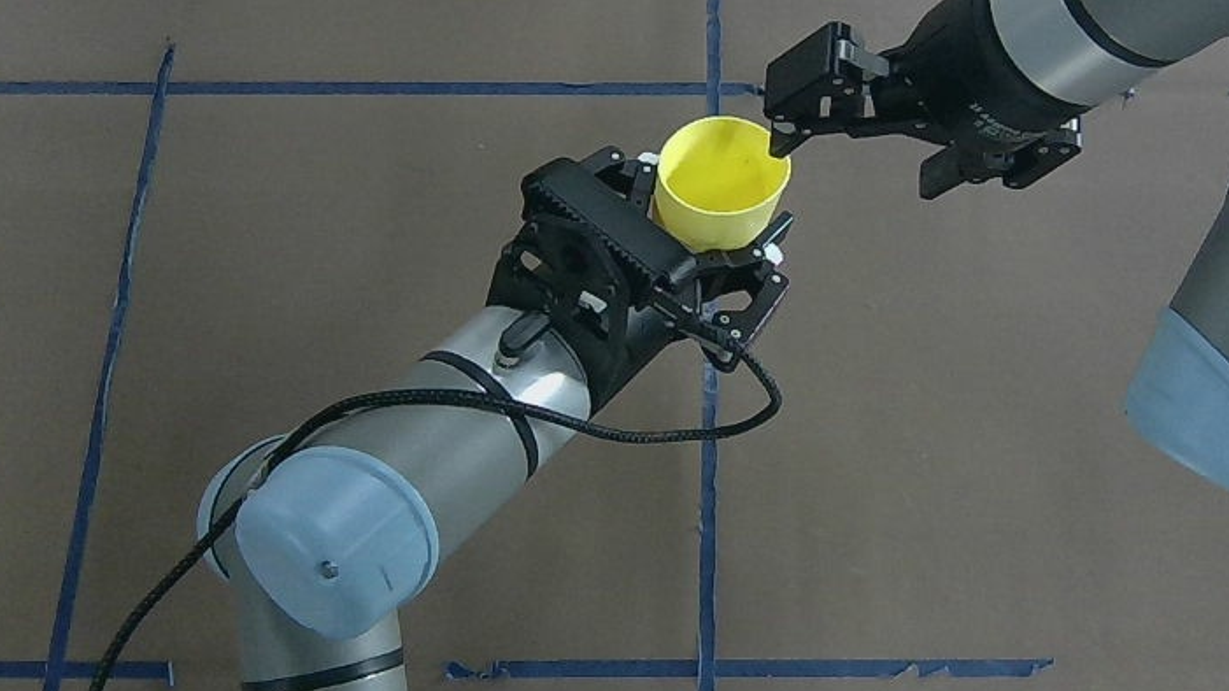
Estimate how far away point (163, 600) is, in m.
0.76
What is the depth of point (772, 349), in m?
0.83
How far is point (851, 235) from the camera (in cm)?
86.0
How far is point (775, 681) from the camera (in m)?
0.76
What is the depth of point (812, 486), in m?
0.80
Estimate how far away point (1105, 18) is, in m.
0.45
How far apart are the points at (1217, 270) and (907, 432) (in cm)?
37.6
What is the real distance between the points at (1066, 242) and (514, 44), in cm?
42.4
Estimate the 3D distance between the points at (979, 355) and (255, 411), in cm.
48.5
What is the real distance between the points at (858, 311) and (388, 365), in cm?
31.9
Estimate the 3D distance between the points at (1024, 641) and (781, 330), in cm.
25.0
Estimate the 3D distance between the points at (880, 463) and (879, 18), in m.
0.34
